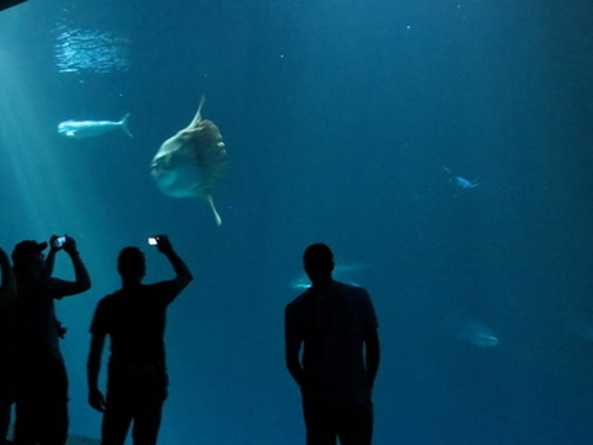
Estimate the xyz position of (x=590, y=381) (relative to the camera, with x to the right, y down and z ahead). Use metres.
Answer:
(26.48, 14.42, 48.07)

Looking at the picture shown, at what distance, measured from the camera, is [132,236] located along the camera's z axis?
184ft

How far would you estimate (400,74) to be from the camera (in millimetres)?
56772

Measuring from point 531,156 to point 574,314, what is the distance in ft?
72.3

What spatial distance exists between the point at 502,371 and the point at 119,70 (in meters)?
44.3

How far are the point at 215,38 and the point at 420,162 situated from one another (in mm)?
46256

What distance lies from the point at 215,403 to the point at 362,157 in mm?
41013

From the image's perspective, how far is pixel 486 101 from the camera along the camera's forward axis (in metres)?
58.9

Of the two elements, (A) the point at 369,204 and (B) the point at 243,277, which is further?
(A) the point at 369,204

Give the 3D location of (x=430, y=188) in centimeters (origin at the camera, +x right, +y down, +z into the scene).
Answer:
(1840, -474, 7093)

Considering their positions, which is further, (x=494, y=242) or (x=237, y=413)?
(x=494, y=242)

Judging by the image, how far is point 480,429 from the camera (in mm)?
42035

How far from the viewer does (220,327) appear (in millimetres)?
44796

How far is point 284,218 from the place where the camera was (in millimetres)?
62932

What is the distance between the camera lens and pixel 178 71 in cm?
3513

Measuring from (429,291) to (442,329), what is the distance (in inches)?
294

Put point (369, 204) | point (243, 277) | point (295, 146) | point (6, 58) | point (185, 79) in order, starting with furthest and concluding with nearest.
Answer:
point (369, 204)
point (295, 146)
point (243, 277)
point (185, 79)
point (6, 58)

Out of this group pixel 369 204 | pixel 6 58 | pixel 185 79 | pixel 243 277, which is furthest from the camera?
pixel 369 204

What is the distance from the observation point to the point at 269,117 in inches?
1976

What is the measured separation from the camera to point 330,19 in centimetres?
3866

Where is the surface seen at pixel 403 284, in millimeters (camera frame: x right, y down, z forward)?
(12192, 7142, 59032)

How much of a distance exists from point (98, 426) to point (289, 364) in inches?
1310
